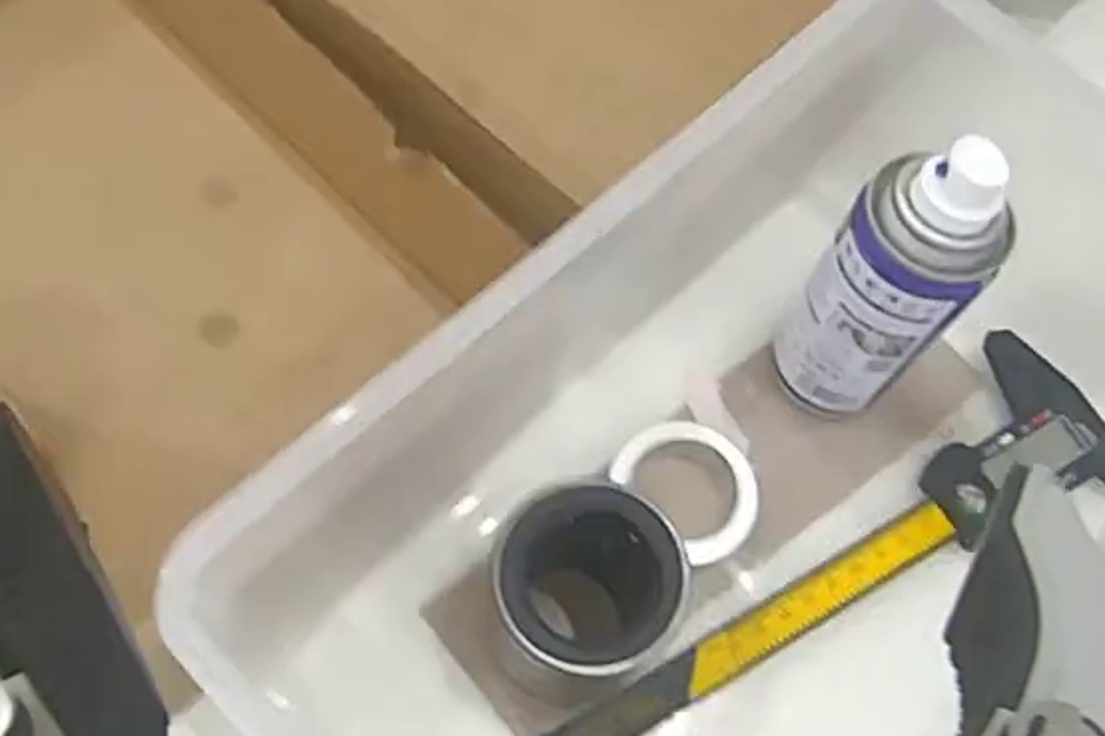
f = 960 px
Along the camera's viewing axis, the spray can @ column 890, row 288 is 10.4 in out.
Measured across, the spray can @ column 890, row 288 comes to 1.6 in.
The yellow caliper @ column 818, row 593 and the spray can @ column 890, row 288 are 4.0 in apart.
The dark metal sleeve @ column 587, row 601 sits 10.7 in from the camera.
